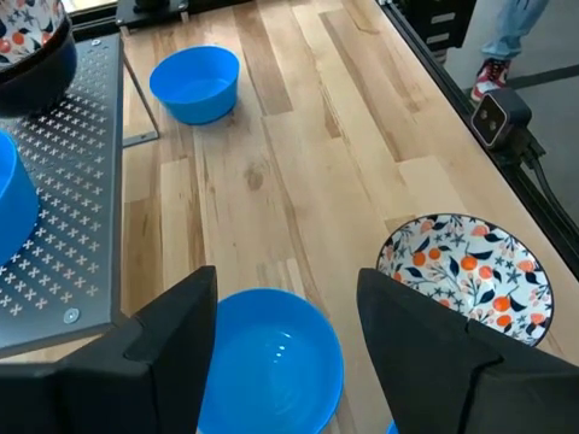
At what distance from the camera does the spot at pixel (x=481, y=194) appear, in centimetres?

roughly 41.3 cm

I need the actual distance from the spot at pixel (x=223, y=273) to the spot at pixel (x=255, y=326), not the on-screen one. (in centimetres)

roughly 6.7 cm

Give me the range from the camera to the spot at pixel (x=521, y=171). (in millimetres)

roughly 425 mm

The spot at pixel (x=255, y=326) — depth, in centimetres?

roughly 33.8 cm

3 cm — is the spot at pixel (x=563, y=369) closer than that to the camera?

nope

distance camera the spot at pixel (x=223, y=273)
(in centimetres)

roughly 38.0 cm

